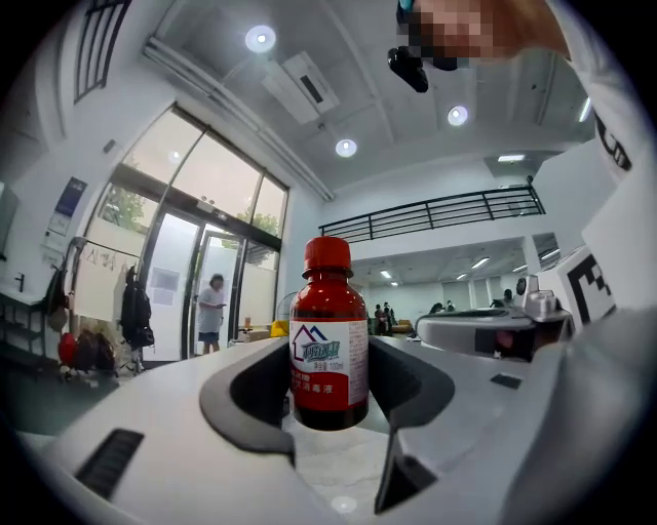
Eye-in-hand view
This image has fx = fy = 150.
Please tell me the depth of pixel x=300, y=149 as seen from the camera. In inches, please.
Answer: Approximately 160.1 inches.
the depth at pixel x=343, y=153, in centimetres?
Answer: Its depth is about 346.3 centimetres.
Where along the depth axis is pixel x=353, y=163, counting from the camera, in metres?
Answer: Around 4.615 metres.
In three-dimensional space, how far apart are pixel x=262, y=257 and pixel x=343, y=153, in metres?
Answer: I'd say 3.257 metres.
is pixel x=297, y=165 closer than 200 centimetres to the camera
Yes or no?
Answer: No.
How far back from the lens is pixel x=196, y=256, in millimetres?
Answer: It's 2055 millimetres away.
